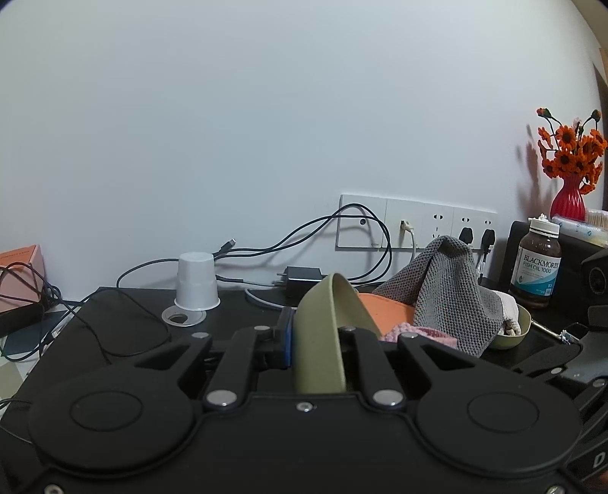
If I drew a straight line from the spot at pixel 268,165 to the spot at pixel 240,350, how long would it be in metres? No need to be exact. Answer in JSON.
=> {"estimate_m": 0.39}
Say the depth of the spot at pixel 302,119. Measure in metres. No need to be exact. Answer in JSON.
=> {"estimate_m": 0.44}
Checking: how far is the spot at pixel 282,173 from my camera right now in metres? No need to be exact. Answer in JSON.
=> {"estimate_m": 0.45}
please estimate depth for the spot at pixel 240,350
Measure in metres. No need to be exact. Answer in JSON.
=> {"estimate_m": 0.08}
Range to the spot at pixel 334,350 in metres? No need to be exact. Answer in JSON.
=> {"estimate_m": 0.09}
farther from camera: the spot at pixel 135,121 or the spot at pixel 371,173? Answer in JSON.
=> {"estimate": "spot at pixel 371,173"}
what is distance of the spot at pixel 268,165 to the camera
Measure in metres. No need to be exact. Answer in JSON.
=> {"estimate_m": 0.44}
